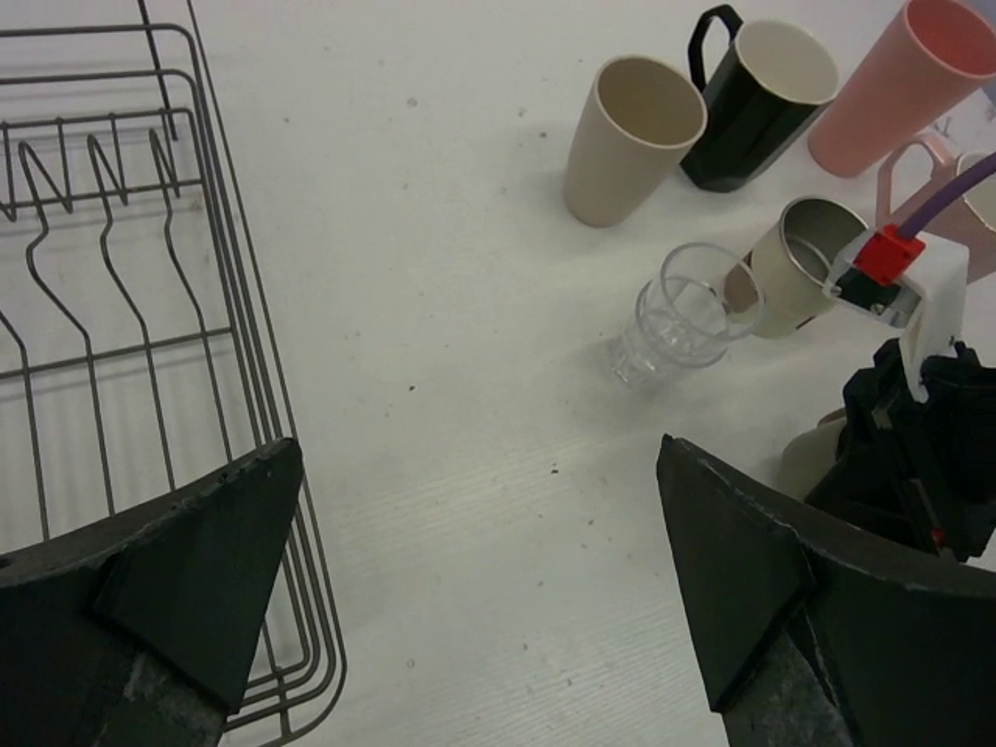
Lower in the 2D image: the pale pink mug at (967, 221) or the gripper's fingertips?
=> the gripper's fingertips
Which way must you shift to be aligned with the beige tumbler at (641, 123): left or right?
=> right
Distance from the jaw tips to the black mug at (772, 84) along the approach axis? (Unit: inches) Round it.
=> 15 in
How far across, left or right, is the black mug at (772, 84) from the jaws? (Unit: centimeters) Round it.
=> right by 21 cm
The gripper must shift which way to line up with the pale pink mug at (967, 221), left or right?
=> right
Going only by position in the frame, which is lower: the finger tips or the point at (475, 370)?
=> the finger tips
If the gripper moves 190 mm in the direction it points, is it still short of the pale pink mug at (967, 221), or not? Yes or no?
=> yes
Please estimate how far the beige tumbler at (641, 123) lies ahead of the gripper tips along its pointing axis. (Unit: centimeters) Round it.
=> 34 cm
